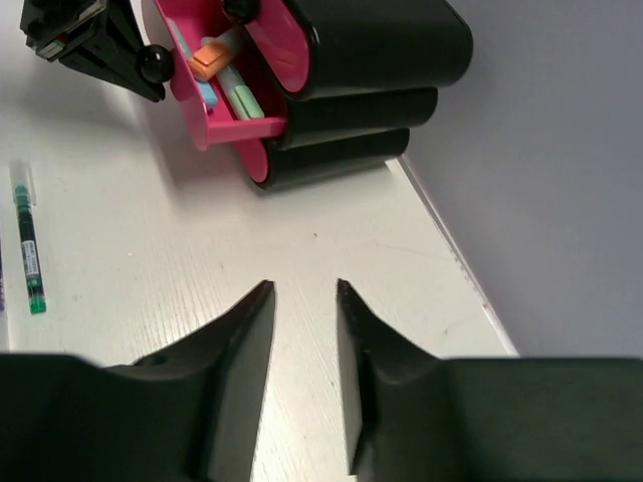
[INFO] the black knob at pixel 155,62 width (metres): 0.031
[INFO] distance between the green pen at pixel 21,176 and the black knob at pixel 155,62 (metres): 0.152
